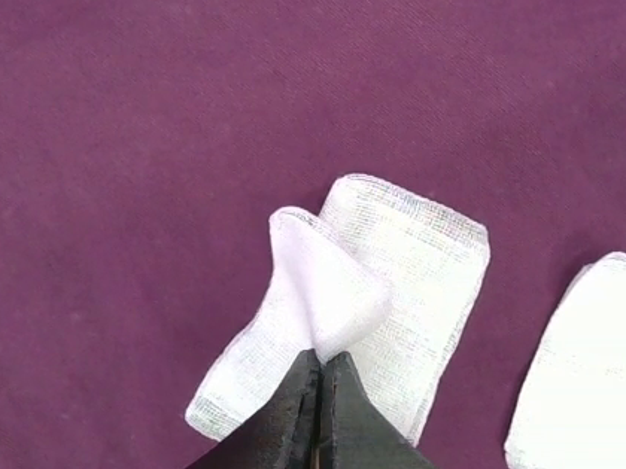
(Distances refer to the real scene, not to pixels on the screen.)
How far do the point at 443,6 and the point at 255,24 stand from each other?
4.9 cm

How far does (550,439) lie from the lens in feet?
0.535

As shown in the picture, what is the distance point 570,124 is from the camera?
154mm

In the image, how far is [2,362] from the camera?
168 mm

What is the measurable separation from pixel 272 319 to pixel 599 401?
9.8 cm

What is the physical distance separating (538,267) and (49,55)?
142 millimetres

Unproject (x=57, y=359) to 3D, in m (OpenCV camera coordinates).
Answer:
(-0.072, 0.035, 0.167)

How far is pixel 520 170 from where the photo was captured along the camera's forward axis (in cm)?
15.6

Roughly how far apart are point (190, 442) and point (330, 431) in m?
0.092

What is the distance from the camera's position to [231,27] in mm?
154

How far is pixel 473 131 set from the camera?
15.5cm

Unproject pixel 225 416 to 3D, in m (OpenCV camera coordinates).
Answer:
(-0.025, 0.052, 0.166)

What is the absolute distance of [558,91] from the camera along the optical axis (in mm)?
153

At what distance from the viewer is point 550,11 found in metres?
0.150

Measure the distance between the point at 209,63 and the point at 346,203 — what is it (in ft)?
0.167

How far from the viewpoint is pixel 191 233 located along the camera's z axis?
0.529ft

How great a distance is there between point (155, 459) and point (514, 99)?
0.144 metres

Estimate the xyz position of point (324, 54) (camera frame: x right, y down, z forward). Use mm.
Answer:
(3, -47, 154)
